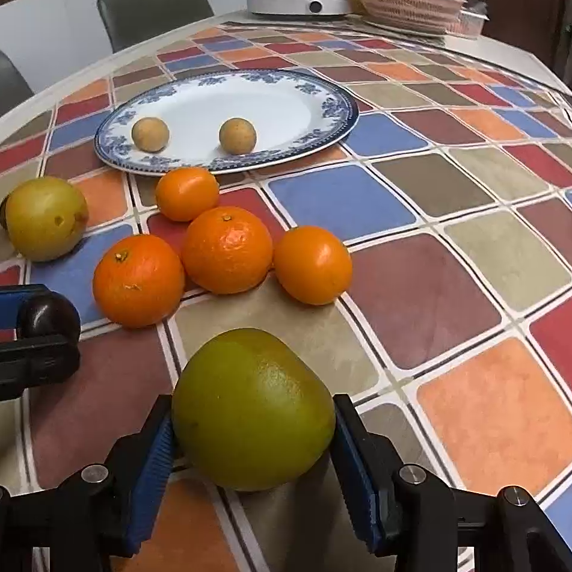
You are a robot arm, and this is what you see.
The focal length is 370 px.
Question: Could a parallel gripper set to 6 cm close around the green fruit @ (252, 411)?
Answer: Yes

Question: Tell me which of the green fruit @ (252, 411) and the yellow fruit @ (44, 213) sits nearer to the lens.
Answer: Looks like the green fruit.

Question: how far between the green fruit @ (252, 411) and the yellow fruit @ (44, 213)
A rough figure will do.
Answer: About 6 in apart.

